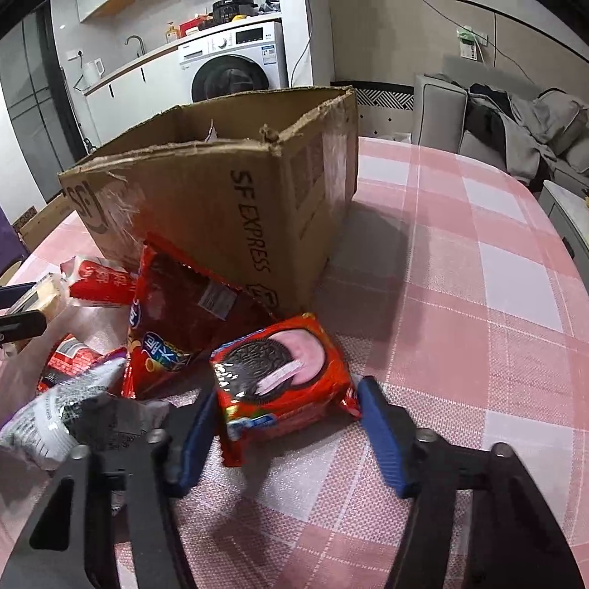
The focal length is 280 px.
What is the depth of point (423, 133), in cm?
101.1
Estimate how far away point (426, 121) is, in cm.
95.9
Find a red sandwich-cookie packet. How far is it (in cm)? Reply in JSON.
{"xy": [278, 376], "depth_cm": 11.7}
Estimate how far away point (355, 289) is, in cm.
19.6
